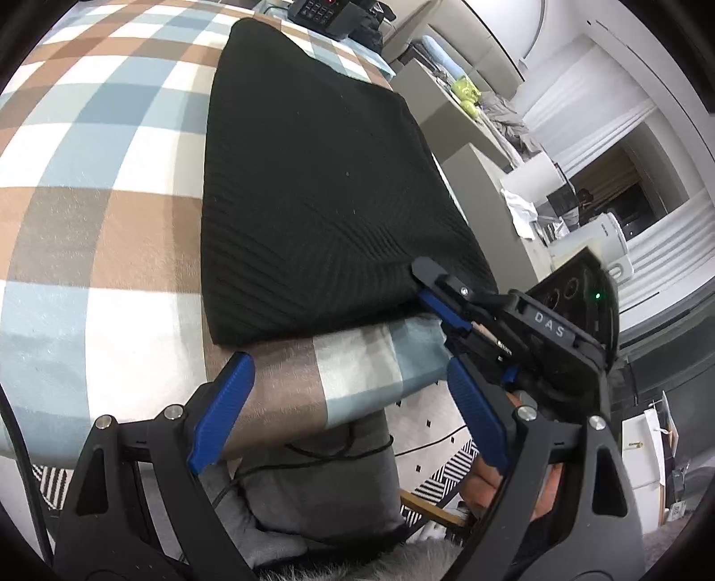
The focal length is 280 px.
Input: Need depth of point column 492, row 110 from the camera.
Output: Roughly 203.3 centimeters.
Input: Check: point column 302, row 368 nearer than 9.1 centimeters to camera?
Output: No.
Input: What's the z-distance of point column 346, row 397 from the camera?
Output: It's roughly 15.9 centimeters from the lens.
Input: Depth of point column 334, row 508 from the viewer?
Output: 18.8 centimeters from the camera.
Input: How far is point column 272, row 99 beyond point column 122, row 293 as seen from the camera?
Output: Estimated 8.5 centimeters.
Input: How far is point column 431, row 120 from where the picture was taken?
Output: I'd estimate 71.1 centimeters.
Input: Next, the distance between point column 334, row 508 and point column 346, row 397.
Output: I get 13.6 centimeters.
